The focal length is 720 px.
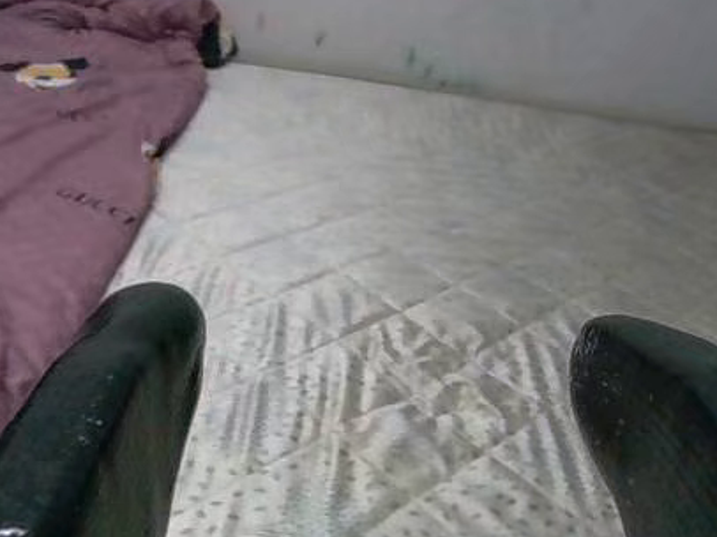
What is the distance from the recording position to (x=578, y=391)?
0.343 feet

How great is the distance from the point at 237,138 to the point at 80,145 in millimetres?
246

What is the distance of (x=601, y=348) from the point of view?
98 mm

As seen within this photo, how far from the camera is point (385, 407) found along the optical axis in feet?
2.149

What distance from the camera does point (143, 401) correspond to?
7.5 centimetres

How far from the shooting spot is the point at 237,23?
55.45 inches

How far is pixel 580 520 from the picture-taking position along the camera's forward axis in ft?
1.895

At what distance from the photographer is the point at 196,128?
1124 millimetres

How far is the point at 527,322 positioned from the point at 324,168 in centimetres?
40.9

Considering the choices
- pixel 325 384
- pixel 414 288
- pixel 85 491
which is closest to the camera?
pixel 85 491

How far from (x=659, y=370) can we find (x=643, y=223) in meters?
1.072

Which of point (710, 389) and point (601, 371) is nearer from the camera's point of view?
point (710, 389)

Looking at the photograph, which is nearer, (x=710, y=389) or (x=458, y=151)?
(x=710, y=389)

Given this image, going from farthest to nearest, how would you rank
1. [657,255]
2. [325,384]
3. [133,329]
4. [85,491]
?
[657,255], [325,384], [133,329], [85,491]

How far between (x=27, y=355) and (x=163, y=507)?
22.57 inches

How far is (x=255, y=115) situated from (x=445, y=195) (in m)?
0.365

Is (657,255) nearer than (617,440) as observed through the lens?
No

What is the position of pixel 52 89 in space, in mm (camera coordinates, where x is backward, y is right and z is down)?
(-1078, -462, -270)

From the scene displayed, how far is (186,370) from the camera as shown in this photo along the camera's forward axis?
0.096 metres

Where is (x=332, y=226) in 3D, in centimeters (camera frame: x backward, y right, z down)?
(-92.0, -3.4, -5.2)

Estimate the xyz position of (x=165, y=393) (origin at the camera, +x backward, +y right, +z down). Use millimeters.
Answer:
(-84, -23, 15)

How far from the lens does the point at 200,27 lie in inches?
51.00

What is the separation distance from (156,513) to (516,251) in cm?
88.9
